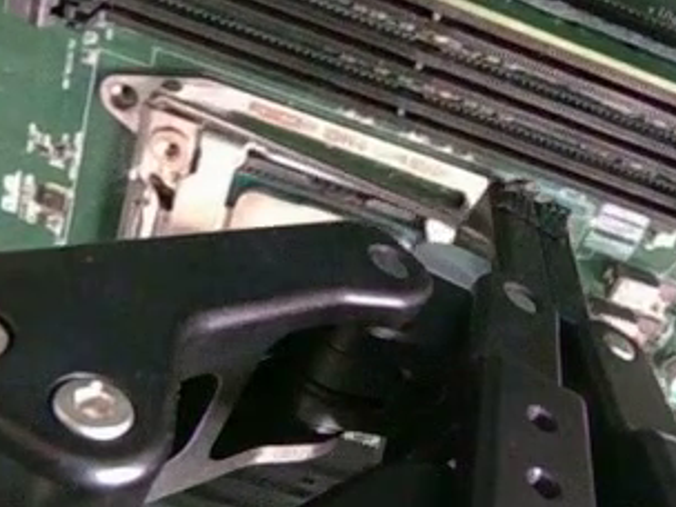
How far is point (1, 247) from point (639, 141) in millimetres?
147

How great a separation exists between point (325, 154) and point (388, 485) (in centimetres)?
11.1

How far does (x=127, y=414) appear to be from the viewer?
74 mm

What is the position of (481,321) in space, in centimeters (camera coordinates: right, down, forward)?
(1.8, 0.9, 11.1)

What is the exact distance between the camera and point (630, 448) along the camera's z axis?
0.10 meters

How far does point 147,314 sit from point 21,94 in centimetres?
12.0

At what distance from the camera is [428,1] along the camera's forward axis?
16.3 centimetres

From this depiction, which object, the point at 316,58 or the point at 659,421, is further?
the point at 316,58

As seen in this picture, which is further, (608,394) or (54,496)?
(608,394)

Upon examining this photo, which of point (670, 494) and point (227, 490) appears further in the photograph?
point (227, 490)

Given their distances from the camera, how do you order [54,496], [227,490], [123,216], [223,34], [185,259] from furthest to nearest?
1. [227,490]
2. [123,216]
3. [223,34]
4. [185,259]
5. [54,496]

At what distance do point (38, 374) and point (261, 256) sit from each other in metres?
0.04

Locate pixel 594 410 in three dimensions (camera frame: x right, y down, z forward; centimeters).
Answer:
(3.2, 2.0, 10.7)

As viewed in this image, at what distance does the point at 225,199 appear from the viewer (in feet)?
0.62

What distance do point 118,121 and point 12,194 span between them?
0.105 ft

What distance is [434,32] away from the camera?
169 millimetres

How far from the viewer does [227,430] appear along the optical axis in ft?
0.34

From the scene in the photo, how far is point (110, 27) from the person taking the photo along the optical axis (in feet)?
0.59

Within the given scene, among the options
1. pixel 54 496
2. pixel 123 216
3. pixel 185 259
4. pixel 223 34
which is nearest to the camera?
pixel 54 496

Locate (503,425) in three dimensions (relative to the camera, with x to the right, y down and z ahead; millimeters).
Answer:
(17, 17, 86)

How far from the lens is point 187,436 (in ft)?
0.32

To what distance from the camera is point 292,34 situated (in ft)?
0.57

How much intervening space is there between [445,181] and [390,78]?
0.080 feet
